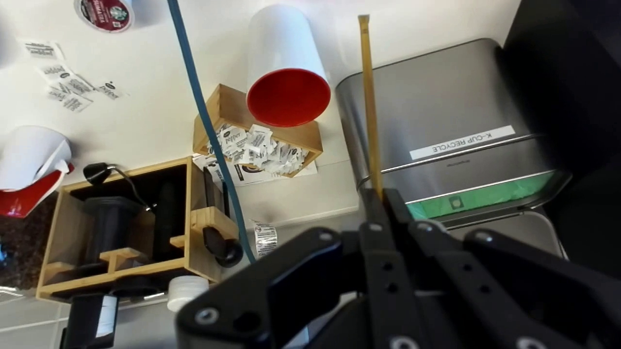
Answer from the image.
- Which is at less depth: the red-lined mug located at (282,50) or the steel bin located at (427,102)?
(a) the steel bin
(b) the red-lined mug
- (b) the red-lined mug
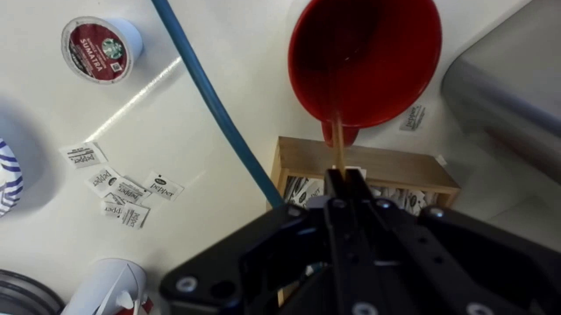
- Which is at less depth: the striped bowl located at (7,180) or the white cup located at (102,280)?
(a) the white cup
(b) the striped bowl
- (b) the striped bowl
